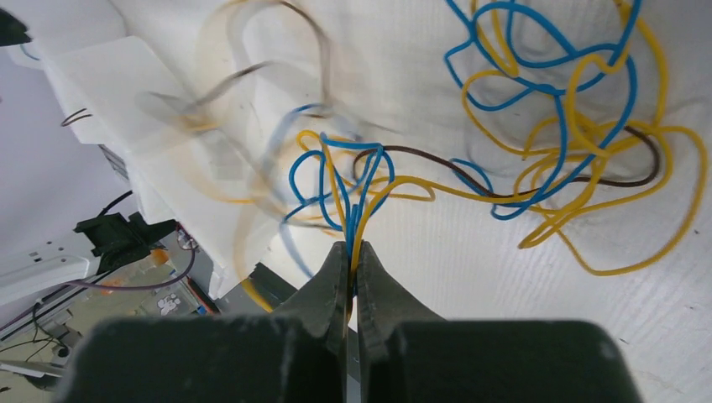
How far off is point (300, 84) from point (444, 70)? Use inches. About 4.0 in, straight-line.
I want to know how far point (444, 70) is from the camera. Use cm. 15.7 cm, roughly.
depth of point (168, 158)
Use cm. About 30.4 cm from the camera.
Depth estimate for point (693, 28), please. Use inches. It's 4.0 in away.
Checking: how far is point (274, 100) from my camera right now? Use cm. Estimated at 25.4 cm.
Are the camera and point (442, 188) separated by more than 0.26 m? No
